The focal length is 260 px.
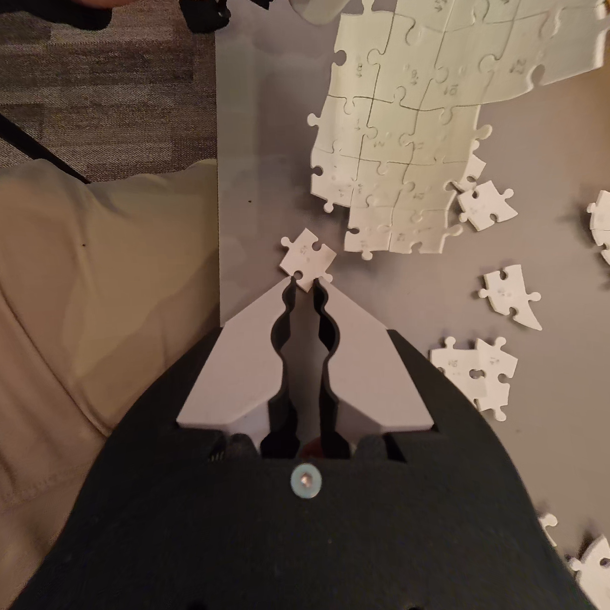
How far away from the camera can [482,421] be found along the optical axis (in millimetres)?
65

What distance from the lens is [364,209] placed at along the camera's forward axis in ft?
0.48

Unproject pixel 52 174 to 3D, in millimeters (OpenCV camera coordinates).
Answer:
(-189, -98, 191)

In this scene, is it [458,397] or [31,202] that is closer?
[458,397]

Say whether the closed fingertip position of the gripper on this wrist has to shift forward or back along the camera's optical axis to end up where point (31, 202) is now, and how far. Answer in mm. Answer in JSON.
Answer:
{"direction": "forward", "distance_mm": 21}

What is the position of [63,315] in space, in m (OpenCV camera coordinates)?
(-0.164, 0.007, 0.174)

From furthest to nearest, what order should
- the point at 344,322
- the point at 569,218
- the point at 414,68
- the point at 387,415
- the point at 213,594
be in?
the point at 569,218, the point at 414,68, the point at 344,322, the point at 387,415, the point at 213,594

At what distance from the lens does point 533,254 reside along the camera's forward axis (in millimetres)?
161

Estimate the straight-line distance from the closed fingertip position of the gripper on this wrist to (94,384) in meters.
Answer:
0.18

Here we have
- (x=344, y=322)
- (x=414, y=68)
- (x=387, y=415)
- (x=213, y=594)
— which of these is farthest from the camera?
(x=414, y=68)

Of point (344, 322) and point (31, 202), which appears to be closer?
point (344, 322)

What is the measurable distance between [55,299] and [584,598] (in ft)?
0.83

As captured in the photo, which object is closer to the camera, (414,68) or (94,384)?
(414,68)

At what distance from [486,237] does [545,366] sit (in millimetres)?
84

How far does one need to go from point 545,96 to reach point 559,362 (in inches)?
7.14

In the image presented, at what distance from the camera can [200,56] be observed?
966mm

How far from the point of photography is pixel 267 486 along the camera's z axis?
0.05m

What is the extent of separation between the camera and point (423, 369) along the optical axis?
79 mm

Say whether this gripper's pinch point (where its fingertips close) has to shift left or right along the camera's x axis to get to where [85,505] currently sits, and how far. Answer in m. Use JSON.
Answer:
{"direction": "left", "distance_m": 0.043}

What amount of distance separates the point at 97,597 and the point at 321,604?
0.03 meters

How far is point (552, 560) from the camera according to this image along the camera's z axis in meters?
0.04

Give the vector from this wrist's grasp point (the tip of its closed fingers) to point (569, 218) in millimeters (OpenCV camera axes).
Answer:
(170, -41, 13)

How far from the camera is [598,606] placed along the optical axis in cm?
13.2

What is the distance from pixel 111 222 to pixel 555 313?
303 mm

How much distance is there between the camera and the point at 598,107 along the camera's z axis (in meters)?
0.18

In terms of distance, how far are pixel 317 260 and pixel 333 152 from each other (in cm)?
6.1

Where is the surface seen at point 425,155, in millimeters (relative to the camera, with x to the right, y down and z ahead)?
(62, -77, 132)
